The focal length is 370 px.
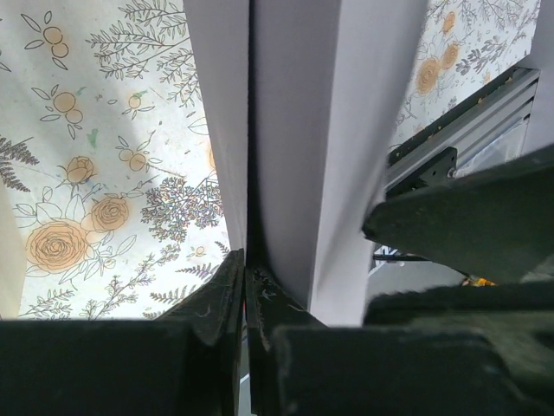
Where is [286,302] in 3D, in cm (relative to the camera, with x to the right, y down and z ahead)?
(0.2, 2.3, 9.2)

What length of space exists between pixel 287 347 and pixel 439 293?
0.063 m

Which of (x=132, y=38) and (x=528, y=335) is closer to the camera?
(x=528, y=335)

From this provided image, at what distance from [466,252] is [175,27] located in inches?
8.58

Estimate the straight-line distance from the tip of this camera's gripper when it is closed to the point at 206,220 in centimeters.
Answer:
17.6

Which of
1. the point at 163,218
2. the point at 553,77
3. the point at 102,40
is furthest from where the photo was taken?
the point at 553,77

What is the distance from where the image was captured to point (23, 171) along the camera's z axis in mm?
216

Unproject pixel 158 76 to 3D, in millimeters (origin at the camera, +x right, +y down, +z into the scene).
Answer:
(-80, -88, 245)

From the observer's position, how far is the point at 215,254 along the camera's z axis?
0.339 meters

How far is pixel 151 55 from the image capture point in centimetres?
23.7

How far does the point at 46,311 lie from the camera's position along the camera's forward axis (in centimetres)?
26.0

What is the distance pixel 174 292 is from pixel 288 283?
9.49 inches

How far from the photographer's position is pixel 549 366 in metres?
0.080

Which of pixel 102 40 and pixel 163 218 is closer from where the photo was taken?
pixel 102 40

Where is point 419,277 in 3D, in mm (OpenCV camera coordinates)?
(231, 114, 622)

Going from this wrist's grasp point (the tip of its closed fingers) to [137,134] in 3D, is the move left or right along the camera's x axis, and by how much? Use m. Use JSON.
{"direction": "left", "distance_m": 0.083}

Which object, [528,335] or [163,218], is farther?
[163,218]

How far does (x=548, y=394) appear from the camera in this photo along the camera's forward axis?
0.277ft

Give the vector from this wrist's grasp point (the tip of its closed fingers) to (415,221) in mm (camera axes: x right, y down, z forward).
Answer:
(56, -16, -31)

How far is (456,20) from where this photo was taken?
420mm

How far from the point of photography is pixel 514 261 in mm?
118

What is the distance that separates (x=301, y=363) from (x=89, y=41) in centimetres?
24.0

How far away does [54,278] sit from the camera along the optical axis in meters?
0.254

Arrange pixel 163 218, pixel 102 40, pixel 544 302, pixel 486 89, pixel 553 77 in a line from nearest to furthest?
pixel 544 302 < pixel 102 40 < pixel 163 218 < pixel 486 89 < pixel 553 77

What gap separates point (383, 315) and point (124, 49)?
0.723ft

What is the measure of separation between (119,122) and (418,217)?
7.96 inches

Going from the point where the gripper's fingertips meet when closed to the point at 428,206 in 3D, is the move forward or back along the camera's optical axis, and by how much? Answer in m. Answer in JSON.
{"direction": "back", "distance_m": 0.036}
